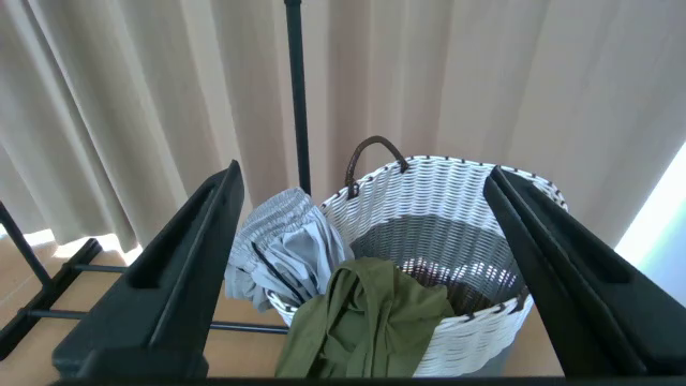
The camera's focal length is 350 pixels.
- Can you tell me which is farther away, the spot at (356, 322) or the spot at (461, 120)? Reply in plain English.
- The spot at (461, 120), by depth.
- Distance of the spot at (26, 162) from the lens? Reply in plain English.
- Its depth is about 91.2 centimeters.
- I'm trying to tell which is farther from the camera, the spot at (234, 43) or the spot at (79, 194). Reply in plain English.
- the spot at (79, 194)
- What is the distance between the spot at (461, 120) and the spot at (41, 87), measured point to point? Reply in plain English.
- My estimate is 98.0 centimeters.
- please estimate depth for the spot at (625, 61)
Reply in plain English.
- It's about 74.1 centimeters away.
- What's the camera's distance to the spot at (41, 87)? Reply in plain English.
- Somewhere near 78.5 centimeters.
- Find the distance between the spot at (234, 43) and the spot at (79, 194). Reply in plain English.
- Roughly 63.2 centimeters.
